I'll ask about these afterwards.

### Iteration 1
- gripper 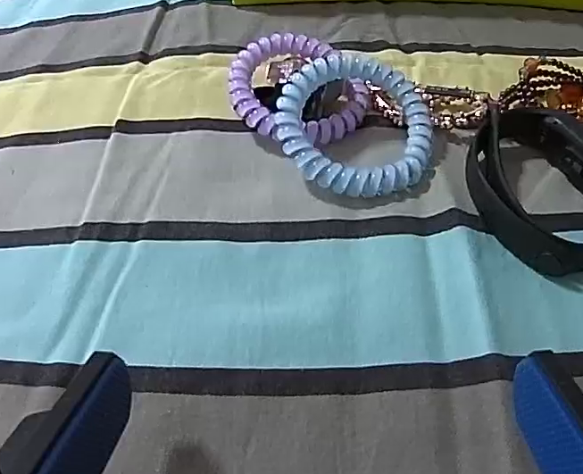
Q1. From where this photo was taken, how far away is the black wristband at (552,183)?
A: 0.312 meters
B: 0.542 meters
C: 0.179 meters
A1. C: 0.179 meters

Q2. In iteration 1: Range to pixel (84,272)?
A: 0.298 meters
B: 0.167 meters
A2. B: 0.167 meters

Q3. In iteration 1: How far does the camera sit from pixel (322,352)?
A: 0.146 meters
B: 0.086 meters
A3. A: 0.146 meters


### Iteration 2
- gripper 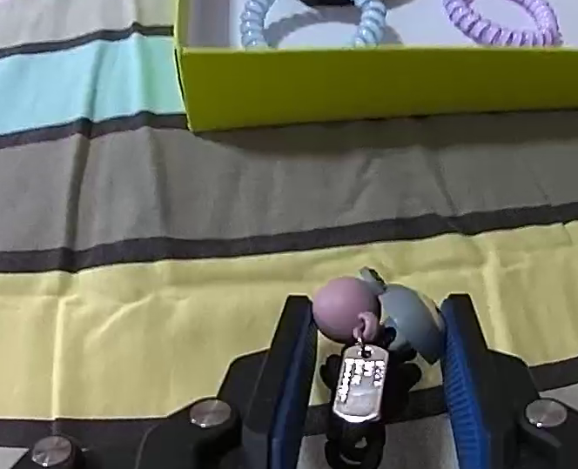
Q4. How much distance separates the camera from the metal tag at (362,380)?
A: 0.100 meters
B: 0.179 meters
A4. A: 0.100 meters

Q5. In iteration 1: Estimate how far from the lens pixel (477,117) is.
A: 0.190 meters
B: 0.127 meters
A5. A: 0.190 meters

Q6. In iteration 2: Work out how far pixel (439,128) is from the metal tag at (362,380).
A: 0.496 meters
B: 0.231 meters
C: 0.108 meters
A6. C: 0.108 meters

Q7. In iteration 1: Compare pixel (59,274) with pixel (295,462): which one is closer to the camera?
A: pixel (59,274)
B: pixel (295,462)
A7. B: pixel (295,462)

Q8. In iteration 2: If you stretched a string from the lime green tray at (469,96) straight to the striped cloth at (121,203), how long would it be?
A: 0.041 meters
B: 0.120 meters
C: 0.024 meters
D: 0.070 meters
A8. B: 0.120 meters

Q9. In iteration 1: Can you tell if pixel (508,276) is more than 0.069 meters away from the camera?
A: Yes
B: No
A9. A: Yes

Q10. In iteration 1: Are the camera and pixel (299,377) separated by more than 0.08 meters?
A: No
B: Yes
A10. B: Yes

